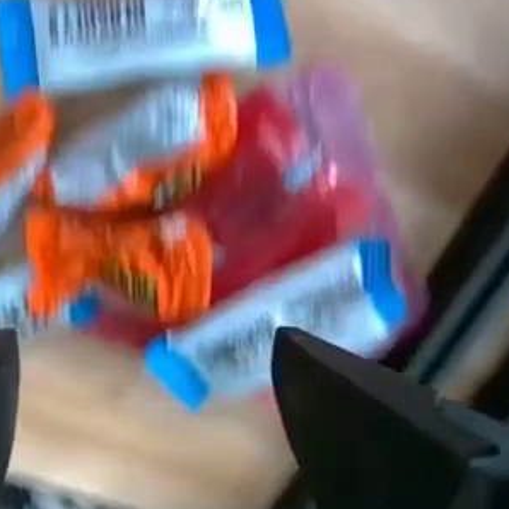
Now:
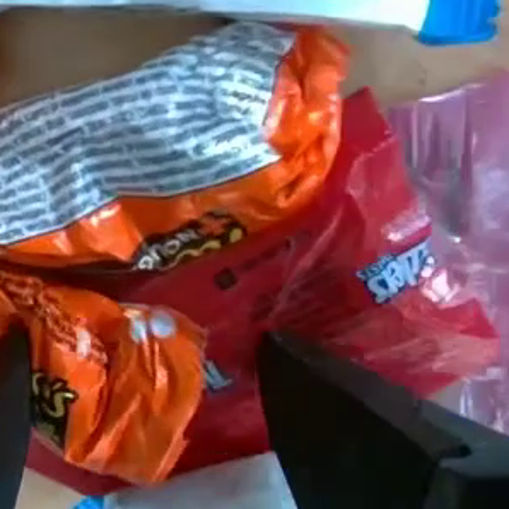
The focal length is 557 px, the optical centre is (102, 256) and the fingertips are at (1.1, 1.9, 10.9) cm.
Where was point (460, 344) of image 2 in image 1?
[346, 208]
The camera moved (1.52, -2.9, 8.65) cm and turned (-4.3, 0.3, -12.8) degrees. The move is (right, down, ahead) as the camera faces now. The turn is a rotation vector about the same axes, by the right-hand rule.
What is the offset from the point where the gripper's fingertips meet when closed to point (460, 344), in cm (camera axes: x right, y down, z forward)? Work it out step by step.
Match in image 1: (346, 208)
Lens distortion: small
Corrected for the turn = (346, 208) rotated by (4.3, -0.3, 12.8) degrees = (353, 221)
Parallax in y = 221 − 344 = -123 px
Pixels from centre = 221 − 256 = -35 px
Depth = (focal length × move down − pixels from centre × move ahead) / parallax = (557 × (-2.9) − (-35) × 8.65) / (-123) = (-1615.3 − (-302.75)) / (-123) = -1312.55 / (-123) = 10.7 cm
Right of the camera = (x − centre x) × depth / focal length = (460 − 102) × 10.7 / 557 = 6.9 cm
Down from the camera = (y − centre y) × depth / focal length = (344 − 256) × 10.7 / 557 = 1.7 cm
From the fingertips = (right, down, depth) − fingertips = (6.9, 1.7, 10.7) − (1.1, 1.9, 10.9) = (5.8, -0.2, -0.2) cm
Is that point where the fingertips would close? no
